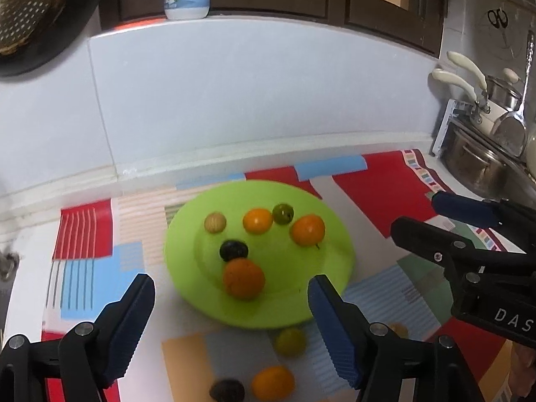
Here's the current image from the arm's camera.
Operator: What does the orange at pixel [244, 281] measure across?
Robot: approximately 40mm
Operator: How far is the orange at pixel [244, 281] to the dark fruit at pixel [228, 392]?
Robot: approximately 101mm
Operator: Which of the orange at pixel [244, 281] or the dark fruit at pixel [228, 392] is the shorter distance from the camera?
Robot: the dark fruit
